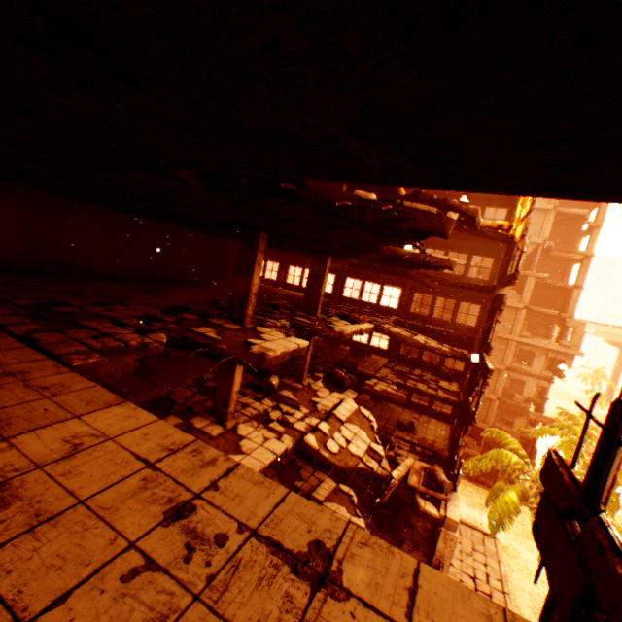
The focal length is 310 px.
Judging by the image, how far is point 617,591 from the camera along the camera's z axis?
2.45m

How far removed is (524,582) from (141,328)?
1148 inches

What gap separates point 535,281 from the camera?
105 ft

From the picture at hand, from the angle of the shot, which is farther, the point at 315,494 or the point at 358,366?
the point at 358,366

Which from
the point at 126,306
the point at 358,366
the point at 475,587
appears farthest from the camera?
the point at 475,587

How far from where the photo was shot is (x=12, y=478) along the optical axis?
2.28 meters

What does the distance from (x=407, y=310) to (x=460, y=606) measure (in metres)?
20.3

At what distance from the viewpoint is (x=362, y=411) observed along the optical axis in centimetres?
1254

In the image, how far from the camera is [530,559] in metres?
23.2

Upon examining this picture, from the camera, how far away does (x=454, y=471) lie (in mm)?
13938

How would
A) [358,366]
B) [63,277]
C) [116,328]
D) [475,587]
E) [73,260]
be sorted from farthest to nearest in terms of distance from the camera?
[475,587]
[358,366]
[73,260]
[63,277]
[116,328]

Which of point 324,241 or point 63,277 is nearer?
point 324,241

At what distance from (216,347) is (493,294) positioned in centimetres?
1373

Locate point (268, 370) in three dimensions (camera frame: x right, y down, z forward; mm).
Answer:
(-1812, 2561, 13328)

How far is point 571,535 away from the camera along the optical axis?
11.1 ft

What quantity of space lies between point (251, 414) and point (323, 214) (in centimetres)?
773

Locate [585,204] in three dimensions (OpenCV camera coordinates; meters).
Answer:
(29.74, -11.53, 33.69)

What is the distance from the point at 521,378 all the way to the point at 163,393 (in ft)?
106

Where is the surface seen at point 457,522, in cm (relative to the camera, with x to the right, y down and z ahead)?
(538, 777, 1143)

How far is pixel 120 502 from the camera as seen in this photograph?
227cm

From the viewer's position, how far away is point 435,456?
15391mm

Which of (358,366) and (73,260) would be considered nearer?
(73,260)

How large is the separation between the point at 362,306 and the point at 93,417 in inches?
805
